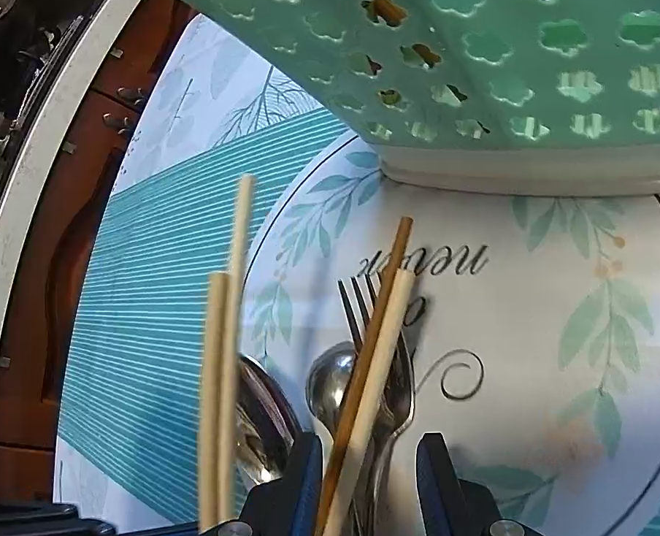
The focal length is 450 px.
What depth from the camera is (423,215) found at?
0.582 feet

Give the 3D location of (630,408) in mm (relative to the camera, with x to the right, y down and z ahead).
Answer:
(87, 38, 108)

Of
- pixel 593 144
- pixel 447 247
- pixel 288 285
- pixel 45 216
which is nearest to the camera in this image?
pixel 593 144

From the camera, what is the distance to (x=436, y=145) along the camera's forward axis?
0.154 meters

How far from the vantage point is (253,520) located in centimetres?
7.9

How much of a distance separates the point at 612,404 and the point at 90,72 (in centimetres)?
62.0

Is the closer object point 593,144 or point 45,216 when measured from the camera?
point 593,144

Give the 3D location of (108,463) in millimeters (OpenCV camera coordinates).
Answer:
(-170, 138, 291)

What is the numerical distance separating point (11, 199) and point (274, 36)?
0.471 metres

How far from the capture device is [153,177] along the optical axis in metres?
0.376

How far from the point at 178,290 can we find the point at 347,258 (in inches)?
5.43

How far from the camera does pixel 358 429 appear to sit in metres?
0.142

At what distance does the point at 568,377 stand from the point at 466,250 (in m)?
0.059

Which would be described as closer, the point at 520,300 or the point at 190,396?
the point at 520,300

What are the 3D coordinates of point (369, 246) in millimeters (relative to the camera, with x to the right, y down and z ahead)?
(16, -9, 188)

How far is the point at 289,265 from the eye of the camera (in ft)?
0.713

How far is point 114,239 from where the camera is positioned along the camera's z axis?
39.5cm

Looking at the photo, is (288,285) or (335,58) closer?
(335,58)

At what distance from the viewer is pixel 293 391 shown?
18.9cm

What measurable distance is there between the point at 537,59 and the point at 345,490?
0.459ft

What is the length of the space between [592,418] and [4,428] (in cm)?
58.9

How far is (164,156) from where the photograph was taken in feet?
1.236

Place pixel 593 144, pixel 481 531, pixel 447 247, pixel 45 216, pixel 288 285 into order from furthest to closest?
1. pixel 45 216
2. pixel 288 285
3. pixel 447 247
4. pixel 593 144
5. pixel 481 531
